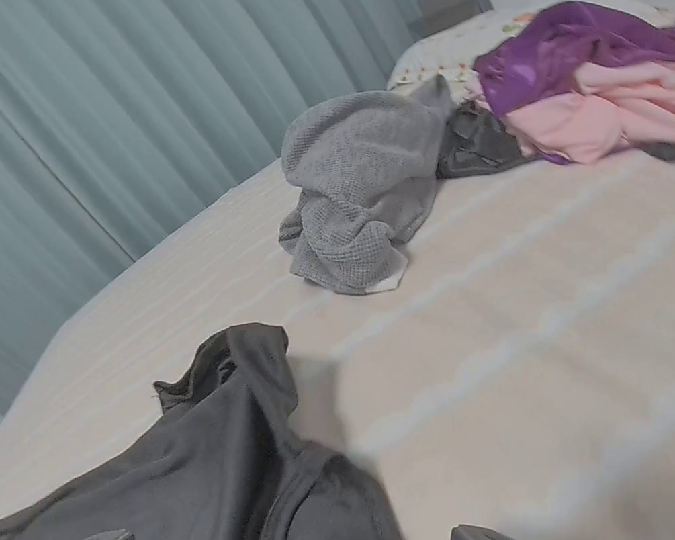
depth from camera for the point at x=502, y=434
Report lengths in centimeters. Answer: about 14.0 centimeters
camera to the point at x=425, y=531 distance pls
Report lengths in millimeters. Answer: about 117 millimeters
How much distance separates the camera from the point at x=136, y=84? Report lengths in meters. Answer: about 1.181 meters
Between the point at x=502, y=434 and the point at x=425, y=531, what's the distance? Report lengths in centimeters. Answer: about 5.6 centimeters
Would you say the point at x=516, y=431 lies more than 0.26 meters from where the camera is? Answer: nope
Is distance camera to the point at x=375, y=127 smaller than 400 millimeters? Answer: yep
